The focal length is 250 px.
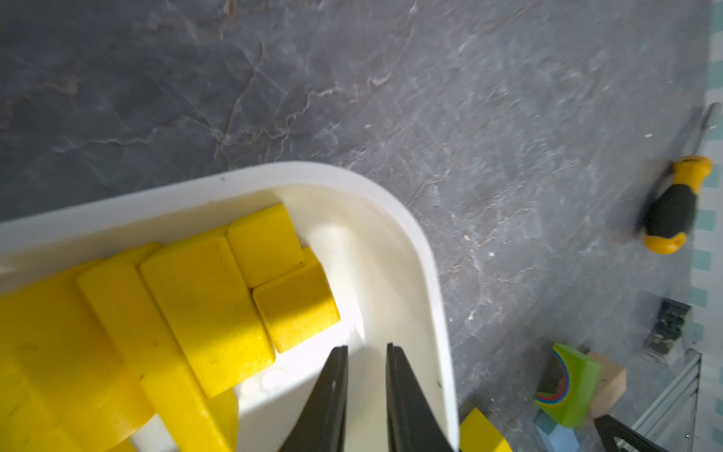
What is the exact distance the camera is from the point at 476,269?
18.8 cm

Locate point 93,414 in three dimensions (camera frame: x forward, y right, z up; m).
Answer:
(0.091, -0.097, -0.066)

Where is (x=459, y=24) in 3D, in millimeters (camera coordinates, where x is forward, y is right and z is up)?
(153, 58, 111)

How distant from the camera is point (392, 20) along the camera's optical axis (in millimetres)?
137

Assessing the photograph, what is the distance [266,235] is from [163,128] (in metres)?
0.063

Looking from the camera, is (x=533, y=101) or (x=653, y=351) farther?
(x=653, y=351)

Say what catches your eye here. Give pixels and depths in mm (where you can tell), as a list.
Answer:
- yellow building blocks (203, 309): 96 mm
- white tub (414, 242): 88 mm
- screwdriver (670, 207)

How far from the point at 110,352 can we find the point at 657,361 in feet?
1.766

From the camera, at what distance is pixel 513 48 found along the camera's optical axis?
172 millimetres

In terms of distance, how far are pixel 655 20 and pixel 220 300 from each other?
404 millimetres

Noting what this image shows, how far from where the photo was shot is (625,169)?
0.247m

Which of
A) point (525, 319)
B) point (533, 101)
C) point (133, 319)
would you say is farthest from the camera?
point (525, 319)

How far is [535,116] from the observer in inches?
7.43

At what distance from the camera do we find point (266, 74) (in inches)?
4.67

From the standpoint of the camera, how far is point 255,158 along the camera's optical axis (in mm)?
123

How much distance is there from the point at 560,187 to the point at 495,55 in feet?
0.386

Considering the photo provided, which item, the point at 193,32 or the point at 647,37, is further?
the point at 647,37

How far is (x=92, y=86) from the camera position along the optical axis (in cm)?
9.8
